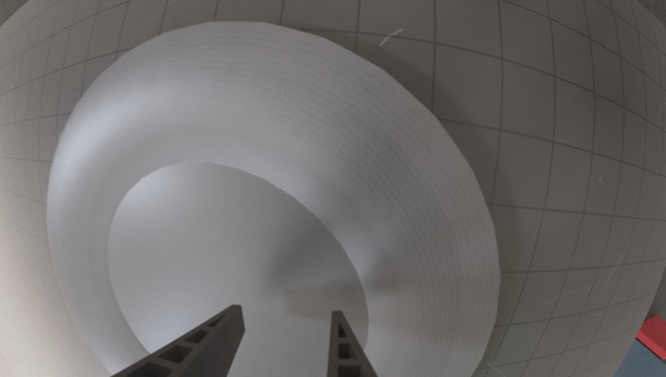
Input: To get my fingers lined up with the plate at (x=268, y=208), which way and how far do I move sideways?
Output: Left: 0.007 meters
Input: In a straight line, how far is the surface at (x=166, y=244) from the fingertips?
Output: 0.065 meters
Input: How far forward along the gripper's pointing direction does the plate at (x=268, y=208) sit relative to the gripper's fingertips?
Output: 0.013 meters
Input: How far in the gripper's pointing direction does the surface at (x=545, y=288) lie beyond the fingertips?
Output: 0.014 meters
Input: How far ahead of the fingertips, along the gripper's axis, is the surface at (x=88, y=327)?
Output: 0.011 meters
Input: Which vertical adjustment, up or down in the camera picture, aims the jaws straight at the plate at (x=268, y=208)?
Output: Up
